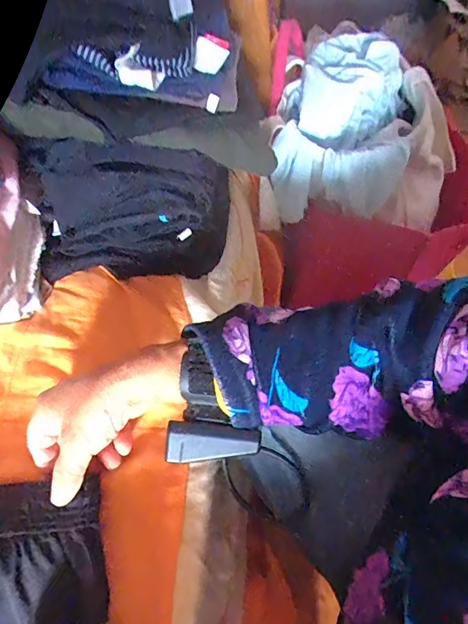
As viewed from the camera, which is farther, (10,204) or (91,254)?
(91,254)

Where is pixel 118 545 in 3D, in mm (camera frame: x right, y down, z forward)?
(-91, 184, 340)

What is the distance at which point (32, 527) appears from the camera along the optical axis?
32.0cm

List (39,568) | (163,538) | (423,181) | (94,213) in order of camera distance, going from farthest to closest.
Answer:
(423,181) > (94,213) > (163,538) > (39,568)

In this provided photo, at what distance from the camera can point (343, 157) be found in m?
0.483

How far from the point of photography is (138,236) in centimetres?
45.0

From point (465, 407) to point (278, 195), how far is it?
39.6 cm

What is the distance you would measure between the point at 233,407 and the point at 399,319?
0.399ft

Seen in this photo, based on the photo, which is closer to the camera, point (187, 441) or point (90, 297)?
point (187, 441)

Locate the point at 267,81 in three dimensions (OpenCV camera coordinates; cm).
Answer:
(4.5, -30.7, 57.1)

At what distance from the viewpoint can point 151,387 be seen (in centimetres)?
30.9

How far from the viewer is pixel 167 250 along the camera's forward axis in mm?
458

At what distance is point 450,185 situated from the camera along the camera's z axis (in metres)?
0.690

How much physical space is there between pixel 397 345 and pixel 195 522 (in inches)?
8.60

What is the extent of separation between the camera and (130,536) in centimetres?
34.5

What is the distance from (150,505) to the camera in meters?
0.360

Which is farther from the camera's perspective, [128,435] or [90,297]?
[90,297]

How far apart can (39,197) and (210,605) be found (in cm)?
40.4

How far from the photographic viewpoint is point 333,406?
0.285 meters

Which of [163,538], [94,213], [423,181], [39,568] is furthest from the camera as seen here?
[423,181]

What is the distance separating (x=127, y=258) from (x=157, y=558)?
0.949 ft

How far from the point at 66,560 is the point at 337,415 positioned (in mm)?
223

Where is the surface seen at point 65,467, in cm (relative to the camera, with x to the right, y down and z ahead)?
(-12.5, 11.5, 31.8)
